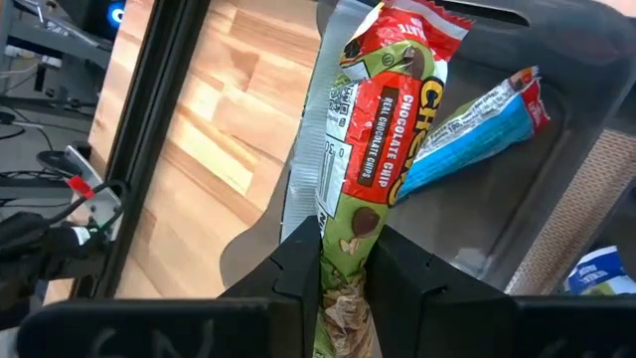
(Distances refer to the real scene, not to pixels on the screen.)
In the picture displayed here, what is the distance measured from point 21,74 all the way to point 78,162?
3003 mm

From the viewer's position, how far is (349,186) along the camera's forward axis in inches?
3.12

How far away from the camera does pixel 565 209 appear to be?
17.1cm

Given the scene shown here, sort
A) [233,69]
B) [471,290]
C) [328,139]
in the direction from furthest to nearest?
[233,69], [328,139], [471,290]

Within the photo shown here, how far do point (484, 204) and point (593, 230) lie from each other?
5.2 centimetres

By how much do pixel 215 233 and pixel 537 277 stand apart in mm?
271

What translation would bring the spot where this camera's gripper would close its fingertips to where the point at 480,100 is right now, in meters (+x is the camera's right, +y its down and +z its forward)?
(0.077, -0.059, 0.062)

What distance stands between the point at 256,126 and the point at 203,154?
0.262ft

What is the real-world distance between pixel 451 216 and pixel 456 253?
0.075 ft

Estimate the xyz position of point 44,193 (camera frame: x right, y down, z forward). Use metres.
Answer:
(-1.083, 0.068, 1.275)

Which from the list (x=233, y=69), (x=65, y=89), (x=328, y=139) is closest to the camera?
(x=328, y=139)

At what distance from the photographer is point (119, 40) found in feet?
1.497

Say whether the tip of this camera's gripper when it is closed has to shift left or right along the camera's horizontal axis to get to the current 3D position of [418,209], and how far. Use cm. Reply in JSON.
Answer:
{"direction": "right", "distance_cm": 5.8}

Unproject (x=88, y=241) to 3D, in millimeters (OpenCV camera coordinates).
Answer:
(-275, 78, 389)

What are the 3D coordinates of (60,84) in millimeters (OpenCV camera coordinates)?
(-1851, -667, 2316)

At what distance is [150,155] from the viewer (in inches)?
15.15

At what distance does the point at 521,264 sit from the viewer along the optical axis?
0.182m

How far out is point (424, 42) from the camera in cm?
7.2

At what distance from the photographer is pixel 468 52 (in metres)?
0.190

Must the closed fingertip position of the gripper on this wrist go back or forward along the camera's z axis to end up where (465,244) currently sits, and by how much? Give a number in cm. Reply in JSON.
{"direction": "forward", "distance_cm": 9.0}

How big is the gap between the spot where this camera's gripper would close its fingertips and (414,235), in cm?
12.2

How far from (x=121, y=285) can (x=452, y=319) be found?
48.0cm

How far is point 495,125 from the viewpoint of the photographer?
16.7 centimetres

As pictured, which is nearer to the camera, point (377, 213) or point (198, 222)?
point (377, 213)

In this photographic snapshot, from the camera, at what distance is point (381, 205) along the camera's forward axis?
0.263 feet

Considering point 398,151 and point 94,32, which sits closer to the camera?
point 398,151

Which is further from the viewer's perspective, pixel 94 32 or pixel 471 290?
pixel 94 32
